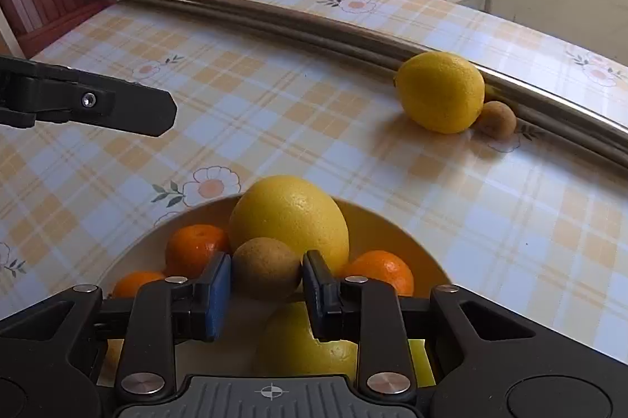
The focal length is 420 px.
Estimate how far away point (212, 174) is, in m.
0.285
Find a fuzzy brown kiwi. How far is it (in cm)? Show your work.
Position in the image: (267, 267)
Endpoints: (261, 299), (270, 238)
Span in pixels = √((270 - 261)² + (299 - 238)²) = 62 px
Actual span ≈ 2.1 cm
Distance from the camera = focal length × actual span / span in pixels = 420 × 2.1 / 62 = 14.2 cm
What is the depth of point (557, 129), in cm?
24.8
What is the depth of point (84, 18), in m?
0.693
